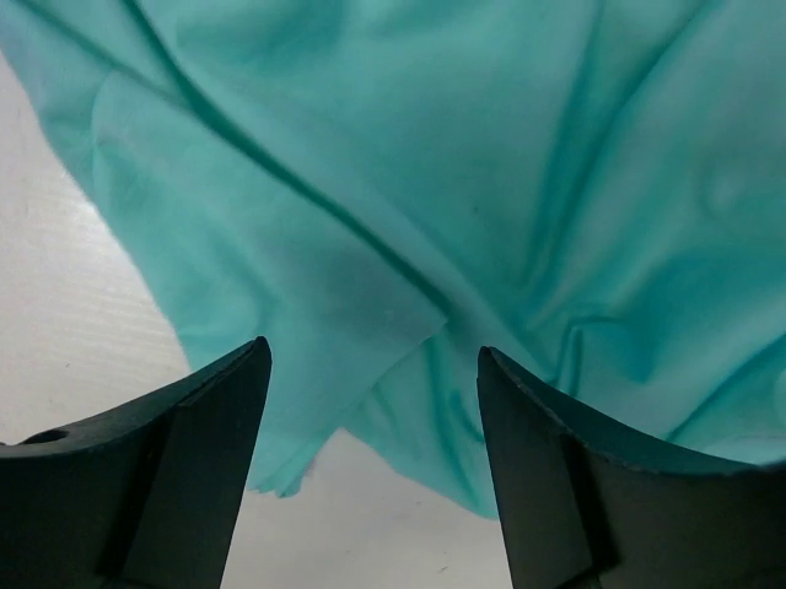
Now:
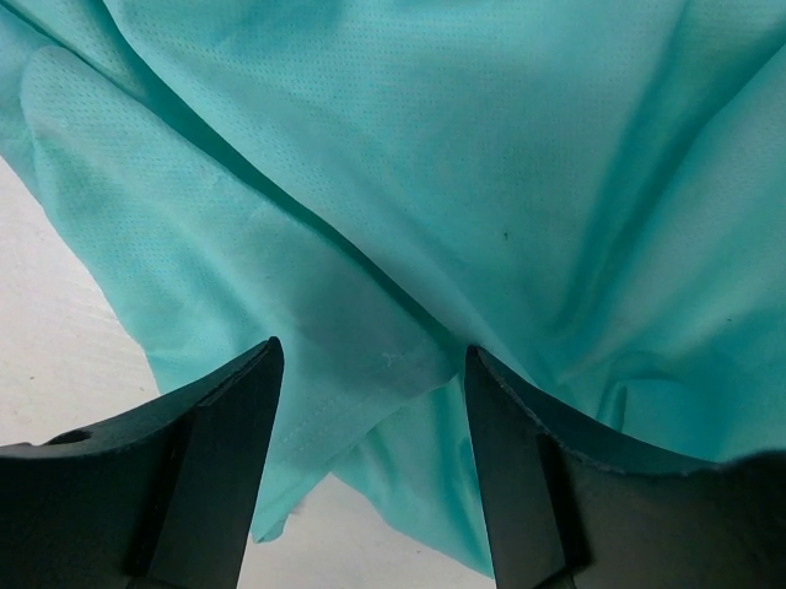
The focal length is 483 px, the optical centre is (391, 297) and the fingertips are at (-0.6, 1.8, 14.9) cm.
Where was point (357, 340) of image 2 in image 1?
[363, 301]
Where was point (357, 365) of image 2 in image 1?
[364, 322]
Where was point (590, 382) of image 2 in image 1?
[552, 328]
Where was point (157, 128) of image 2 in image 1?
[204, 131]
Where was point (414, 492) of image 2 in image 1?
[416, 434]
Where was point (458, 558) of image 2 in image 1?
[454, 498]
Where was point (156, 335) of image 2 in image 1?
[187, 314]
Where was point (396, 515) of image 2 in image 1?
[398, 462]
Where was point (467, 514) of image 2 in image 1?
[457, 454]
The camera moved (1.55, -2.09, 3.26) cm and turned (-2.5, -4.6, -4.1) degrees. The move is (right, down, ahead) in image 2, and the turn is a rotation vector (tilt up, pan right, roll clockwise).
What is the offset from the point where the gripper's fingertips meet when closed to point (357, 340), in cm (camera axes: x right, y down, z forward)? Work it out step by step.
Match in image 1: (363, 301)
Lens distortion: small
Without the rotation = (363, 301) rotated by (2.5, 4.6, 4.1) degrees = (402, 279)
Parallax in y = 279 − 340 = -61 px
Pixels from centre = 279 − 297 = -18 px
Depth = (focal length × move down − pixels from centre × move ahead) ÷ parallax = (483 × (-2.09) − (-18) × 3.26) ÷ (-61) = (-1009.47 − (-58.68)) ÷ (-61) = -950.79 ÷ (-61) = 15.6 cm
Right of the camera = (x − centre x) × depth ÷ focal length = (357 − 391) × 15.6 ÷ 483 = -1.1 cm
Down from the camera = (y − centre y) × depth ÷ focal length = (340 − 297) × 15.6 ÷ 483 = 1.4 cm
From the fingertips = (right, down, depth) − fingertips = (-1.1, 1.4, 15.6) − (-0.6, 1.8, 14.9) = (-0.5, -0.4, 0.7) cm
If I closed now, would that point be between the fingertips? maybe
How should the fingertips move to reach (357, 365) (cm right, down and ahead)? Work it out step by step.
Match in image 1: (364, 322)
Lens distortion: small
Without the rotation = (364, 322) rotated by (2.5, 4.6, 4.1) degrees = (402, 300)
Parallax in y = 300 − 365 = -65 px
Pixels from centre = 300 − 297 = 3 px
Depth = (focal length × move down − pixels from centre × move ahead) ÷ parallax = (483 × (-2.09) − 3 × 3.26) ÷ (-65) = (-1009.47 − 9.78) ÷ (-65) = -1019.25 ÷ (-65) = 15.7 cm
Right of the camera = (x − centre x) × depth ÷ focal length = (357 − 391) × 15.7 ÷ 483 = -1.1 cm
Down from the camera = (y − centre y) × depth ÷ focal length = (365 − 297) × 15.7 ÷ 483 = 2.2 cm
From the fingertips = (right, down, depth) − fingertips = (-1.1, 2.2, 15.7) − (-0.6, 1.8, 14.9) = (-0.5, 0.4, 0.8) cm
If I closed now, would that point be between the fingertips? yes
